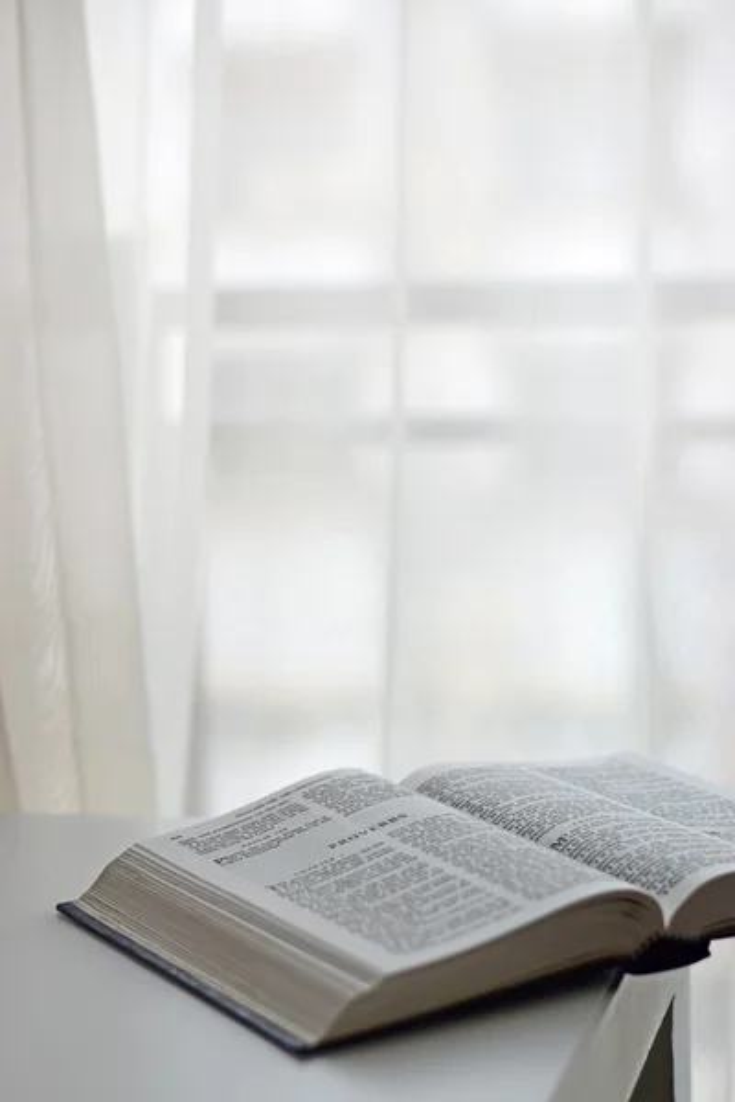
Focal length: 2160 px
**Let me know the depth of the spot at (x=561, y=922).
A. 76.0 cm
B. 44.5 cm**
A.

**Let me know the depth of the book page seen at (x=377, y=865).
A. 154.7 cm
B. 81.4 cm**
B.

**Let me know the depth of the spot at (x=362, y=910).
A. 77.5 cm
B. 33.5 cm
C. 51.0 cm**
A.

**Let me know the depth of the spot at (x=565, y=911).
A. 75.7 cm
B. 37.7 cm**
A.

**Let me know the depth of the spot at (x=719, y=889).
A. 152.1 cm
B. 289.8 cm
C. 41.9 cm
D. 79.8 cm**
D.

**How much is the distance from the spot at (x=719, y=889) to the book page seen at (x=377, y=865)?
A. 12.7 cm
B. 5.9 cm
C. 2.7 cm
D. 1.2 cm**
A.

